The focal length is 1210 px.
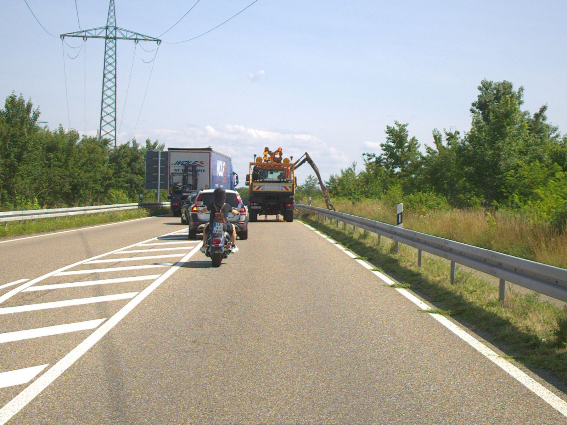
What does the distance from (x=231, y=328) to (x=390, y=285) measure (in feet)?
21.9

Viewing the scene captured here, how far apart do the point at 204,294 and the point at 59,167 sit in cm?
5844

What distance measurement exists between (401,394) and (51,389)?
276 cm

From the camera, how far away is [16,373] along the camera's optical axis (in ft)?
32.4

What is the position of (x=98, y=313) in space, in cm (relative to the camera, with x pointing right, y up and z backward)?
(-225, -122, -1475)

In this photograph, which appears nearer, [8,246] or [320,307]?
[320,307]

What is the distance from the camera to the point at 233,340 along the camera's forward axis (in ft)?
40.1

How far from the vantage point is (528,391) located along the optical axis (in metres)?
9.18

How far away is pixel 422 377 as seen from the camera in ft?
32.5

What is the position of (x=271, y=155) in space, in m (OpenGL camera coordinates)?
(-0.65, 2.95, -63.36)

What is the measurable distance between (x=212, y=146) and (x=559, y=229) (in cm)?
4526

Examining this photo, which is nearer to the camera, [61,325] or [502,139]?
[61,325]

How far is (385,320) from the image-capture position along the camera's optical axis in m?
14.2

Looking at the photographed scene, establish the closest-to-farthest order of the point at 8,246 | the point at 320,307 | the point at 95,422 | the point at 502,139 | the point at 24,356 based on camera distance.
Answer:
1. the point at 95,422
2. the point at 24,356
3. the point at 320,307
4. the point at 8,246
5. the point at 502,139

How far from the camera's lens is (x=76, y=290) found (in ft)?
58.6

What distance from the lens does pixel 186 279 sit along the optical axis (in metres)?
20.3

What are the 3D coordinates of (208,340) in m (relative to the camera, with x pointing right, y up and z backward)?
(-0.76, -1.28, -12.22)

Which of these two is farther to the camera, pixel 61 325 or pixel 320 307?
pixel 320 307

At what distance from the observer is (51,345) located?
11738 millimetres

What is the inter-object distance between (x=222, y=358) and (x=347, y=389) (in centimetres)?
201

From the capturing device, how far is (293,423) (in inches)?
310

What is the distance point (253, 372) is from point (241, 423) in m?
2.29

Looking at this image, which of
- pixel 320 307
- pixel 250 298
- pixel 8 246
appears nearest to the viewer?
pixel 320 307
